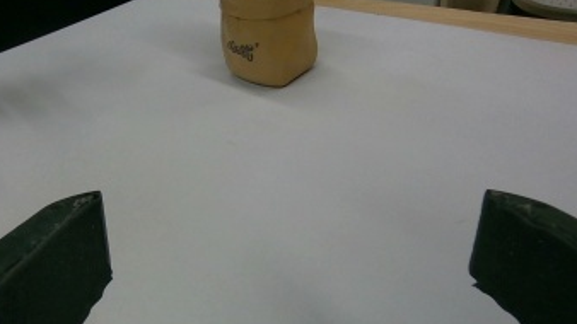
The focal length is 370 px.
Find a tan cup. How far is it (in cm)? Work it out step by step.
Position in the image: (267, 21)
Edges: (223, 35), (313, 29)
Apparent size = sqrt((313 - 223)^2 + (35 - 29)^2) = 90 px
Physical size ≈ 7.4 cm
Distance = focal length * physical size / apparent size = 370 * 7.4 / 90 = 30.4 cm
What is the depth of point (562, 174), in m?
0.195
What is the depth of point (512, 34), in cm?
31.9
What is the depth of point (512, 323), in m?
0.144
